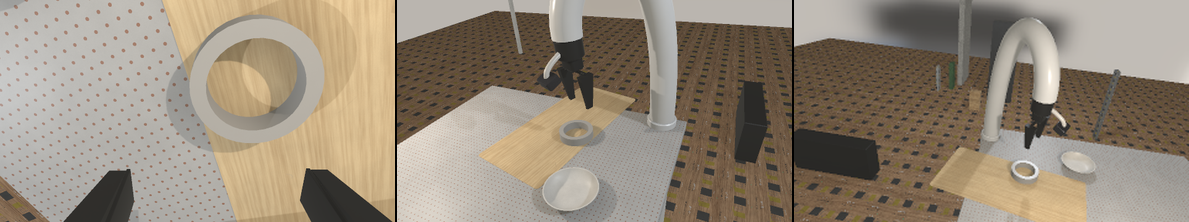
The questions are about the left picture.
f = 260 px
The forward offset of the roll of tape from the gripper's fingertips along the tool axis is 10.9 centimetres.
